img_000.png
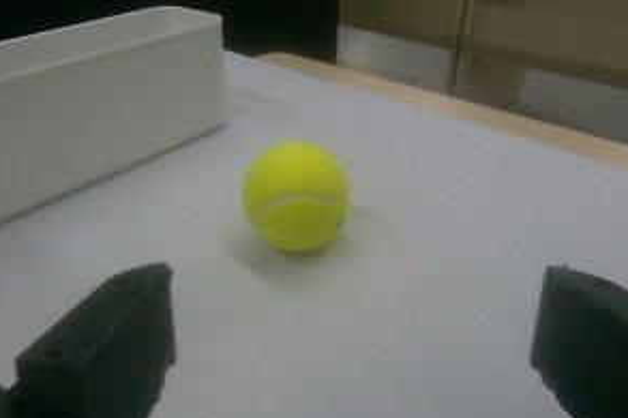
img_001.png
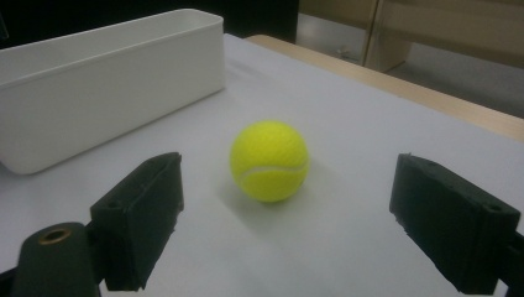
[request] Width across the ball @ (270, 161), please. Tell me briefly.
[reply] About 6.3 cm.
